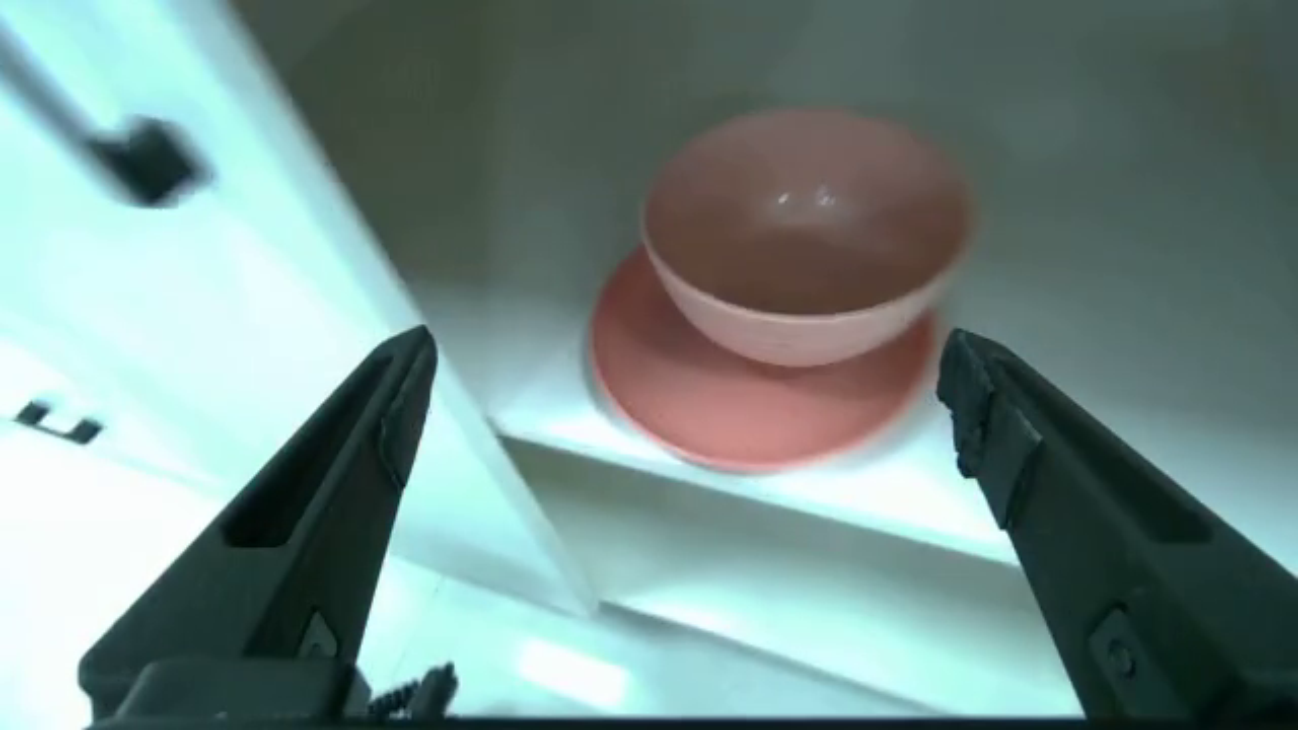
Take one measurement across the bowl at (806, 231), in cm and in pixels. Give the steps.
Actual size ≈ 13.5 cm
Edges: (672, 299), (948, 161)
Apparent size = √((948 - 672)² + (299 - 161)²) = 309 px
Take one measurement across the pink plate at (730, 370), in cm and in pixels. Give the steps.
Actual size ≈ 14.7 cm
Edges: (593, 339), (902, 409)
Apparent size = √((902 - 593)² + (409 - 339)²) = 317 px
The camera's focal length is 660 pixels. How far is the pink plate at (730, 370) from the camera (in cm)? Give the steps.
Depth = focal length · actual size / apparent size = 660 · 14.7 / 317 = 30.6 cm
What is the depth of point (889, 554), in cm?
51.6
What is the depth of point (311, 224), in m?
0.201
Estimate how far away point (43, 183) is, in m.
0.229
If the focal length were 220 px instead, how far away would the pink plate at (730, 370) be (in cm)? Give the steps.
Depth = focal length · actual size / apparent size = 220 · 14.7 / 317 = 10.2 cm
